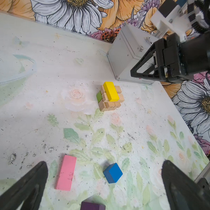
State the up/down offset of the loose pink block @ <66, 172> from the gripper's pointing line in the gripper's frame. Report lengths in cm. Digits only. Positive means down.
15.1
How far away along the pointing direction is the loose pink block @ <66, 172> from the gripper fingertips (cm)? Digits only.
9.9
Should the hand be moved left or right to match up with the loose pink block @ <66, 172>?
left
